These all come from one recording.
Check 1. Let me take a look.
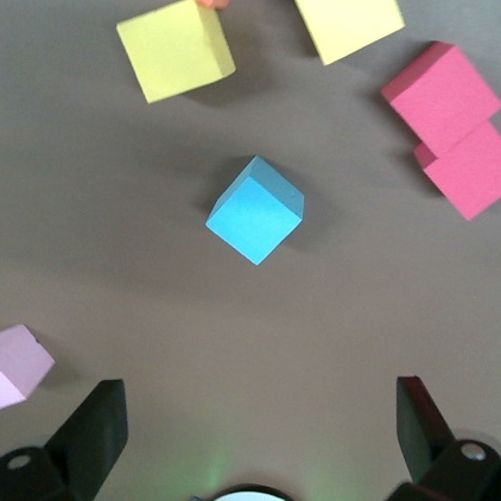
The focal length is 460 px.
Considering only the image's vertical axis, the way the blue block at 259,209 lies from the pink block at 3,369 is up.
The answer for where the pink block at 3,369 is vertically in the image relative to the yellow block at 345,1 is down.
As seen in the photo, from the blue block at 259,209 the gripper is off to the right.
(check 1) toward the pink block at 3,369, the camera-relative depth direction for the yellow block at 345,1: farther
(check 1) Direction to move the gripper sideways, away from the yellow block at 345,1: left.
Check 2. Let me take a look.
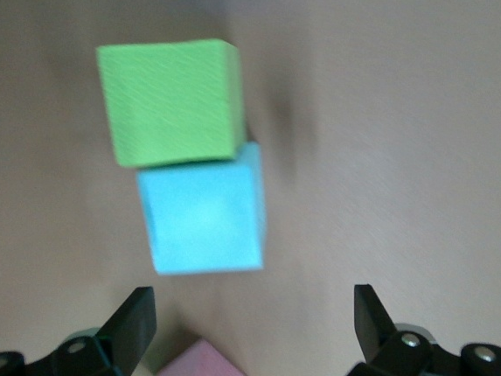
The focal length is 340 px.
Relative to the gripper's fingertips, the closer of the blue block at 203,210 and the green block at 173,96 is the blue block.
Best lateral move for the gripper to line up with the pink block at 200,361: left.
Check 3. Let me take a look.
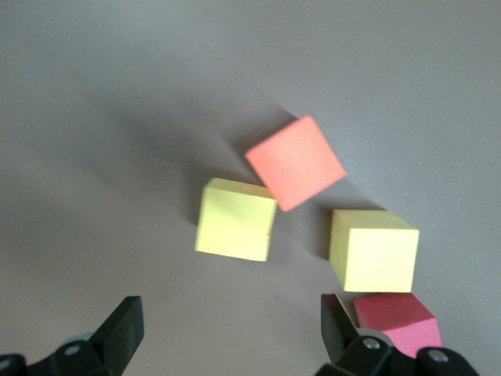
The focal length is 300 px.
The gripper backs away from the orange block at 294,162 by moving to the left.
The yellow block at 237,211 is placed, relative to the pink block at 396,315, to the left in this shot.
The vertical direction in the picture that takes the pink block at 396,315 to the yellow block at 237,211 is up.
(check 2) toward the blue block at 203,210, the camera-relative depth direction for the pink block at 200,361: closer
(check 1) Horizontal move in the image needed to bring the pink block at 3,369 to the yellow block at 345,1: right.
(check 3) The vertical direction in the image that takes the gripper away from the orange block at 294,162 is down.
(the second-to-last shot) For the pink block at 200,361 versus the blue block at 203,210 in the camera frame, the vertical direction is down.
